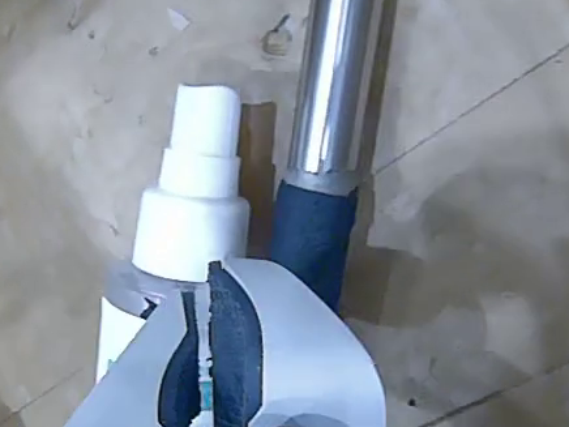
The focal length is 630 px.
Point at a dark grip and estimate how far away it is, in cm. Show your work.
Position in the image: (312, 227)
Endpoints: (270, 236), (347, 251)
Size in pixels = sqrt((347 - 270)**2 + (251 - 236)**2) = 78 px
Actual size ~ 1.8 cm
Depth = focal length * actual size / size in pixels = 630 * 1.8 / 78 = 14.5 cm
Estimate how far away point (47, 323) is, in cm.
19.5
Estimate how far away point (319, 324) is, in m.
0.101
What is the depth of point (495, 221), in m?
0.142
